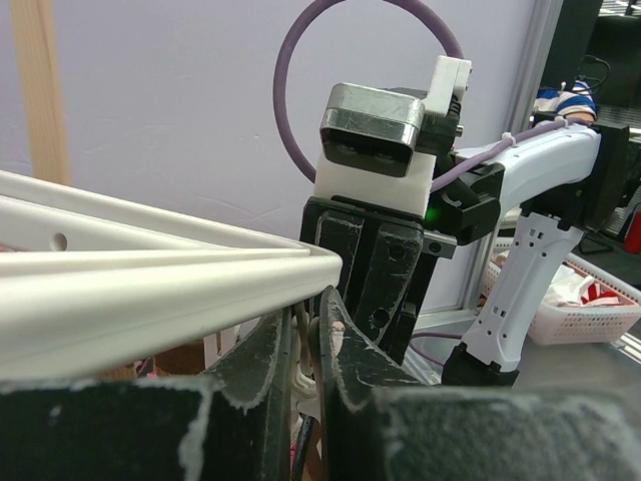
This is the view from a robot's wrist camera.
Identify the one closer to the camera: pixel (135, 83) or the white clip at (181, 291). white clip at (181, 291)
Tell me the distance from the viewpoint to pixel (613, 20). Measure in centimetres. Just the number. 356.0
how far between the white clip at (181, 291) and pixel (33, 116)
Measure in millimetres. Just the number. 332
